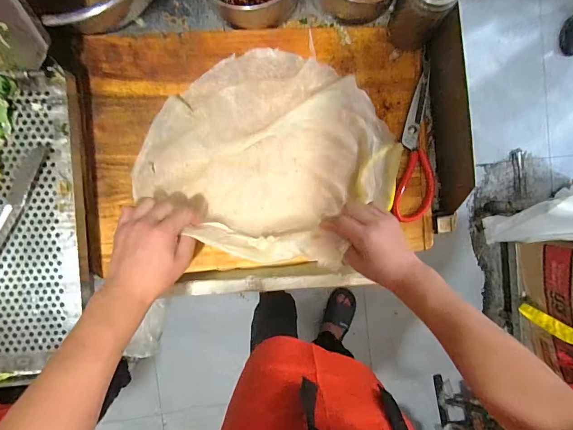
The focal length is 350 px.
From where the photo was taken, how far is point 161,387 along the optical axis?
130.0cm

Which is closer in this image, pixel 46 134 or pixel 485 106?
pixel 46 134

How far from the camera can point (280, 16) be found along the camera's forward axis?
506mm

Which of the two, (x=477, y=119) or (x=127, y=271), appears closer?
(x=127, y=271)

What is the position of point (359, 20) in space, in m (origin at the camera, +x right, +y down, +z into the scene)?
(0.106, -0.279, 0.504)

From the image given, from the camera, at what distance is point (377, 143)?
0.50 metres

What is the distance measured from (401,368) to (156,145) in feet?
4.10

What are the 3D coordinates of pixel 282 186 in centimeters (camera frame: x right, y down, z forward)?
(-0.4, -4.1, 50.8)

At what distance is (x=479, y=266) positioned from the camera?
4.280 feet

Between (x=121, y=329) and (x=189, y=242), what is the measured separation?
4.70 inches

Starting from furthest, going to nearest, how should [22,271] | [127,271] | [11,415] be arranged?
1. [22,271]
2. [127,271]
3. [11,415]

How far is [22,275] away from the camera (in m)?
0.47

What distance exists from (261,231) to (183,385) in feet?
3.57

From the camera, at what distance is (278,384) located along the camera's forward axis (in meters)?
0.58

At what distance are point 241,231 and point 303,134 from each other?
0.538 ft

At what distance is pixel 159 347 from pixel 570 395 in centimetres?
129.1

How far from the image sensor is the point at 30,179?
0.46m

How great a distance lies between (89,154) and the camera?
512 mm

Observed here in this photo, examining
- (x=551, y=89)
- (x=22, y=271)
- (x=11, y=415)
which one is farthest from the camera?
(x=551, y=89)

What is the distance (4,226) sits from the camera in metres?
0.46

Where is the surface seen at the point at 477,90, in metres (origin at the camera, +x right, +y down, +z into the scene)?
(0.698, -0.455, 1.236)

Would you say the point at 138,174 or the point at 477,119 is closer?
the point at 138,174

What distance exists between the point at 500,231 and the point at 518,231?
0.233 feet
